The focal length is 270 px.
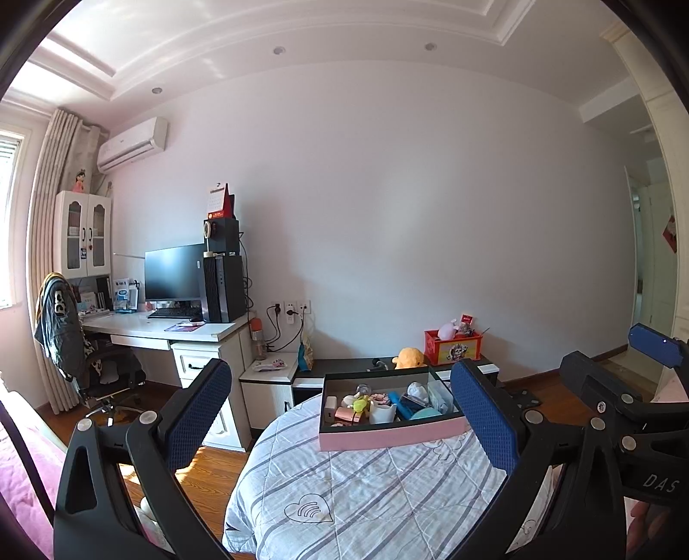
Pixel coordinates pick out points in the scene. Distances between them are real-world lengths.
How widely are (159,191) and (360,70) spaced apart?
1.815 metres

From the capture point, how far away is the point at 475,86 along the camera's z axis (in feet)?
4.918

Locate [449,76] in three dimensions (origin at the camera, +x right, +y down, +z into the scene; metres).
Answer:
(0.882, -1.662, 1.500)

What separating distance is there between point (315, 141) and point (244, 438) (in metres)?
1.903

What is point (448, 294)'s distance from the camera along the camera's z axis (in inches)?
64.51

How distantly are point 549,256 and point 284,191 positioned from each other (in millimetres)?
2040

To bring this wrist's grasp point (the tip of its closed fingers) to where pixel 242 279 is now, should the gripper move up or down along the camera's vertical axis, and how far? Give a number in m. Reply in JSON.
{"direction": "up", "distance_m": 0.060}

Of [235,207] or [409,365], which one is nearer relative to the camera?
[409,365]

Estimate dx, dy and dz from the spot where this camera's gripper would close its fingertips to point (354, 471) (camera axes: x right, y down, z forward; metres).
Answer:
(0.026, 0.278, 0.233)

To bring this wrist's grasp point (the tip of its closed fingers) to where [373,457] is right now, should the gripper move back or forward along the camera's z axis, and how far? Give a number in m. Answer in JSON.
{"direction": "forward", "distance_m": 0.268}

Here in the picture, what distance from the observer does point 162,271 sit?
152.6 cm

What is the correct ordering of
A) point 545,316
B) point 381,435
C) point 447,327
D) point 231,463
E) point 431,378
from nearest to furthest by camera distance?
point 381,435
point 431,378
point 231,463
point 447,327
point 545,316

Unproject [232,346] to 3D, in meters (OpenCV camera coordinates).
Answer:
(-0.563, 0.333, 1.295)

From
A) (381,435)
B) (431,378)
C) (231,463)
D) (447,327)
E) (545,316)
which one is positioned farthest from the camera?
(545,316)

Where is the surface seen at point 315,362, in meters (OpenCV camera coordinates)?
(-0.154, 0.499, 1.644)

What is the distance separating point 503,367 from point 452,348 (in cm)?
66.7

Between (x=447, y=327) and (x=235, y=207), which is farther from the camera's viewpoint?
(x=235, y=207)

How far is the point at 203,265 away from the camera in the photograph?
1.307 m

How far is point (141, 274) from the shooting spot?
1710 mm

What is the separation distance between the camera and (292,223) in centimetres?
163.8

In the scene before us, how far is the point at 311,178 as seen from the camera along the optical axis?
1.615 meters

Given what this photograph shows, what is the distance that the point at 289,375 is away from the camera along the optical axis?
1366 mm

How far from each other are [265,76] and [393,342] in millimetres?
2212

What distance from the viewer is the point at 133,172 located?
5.426 feet

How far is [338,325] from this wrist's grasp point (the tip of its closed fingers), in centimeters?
156.1

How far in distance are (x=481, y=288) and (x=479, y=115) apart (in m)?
1.338

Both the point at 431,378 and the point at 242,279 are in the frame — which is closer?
the point at 431,378
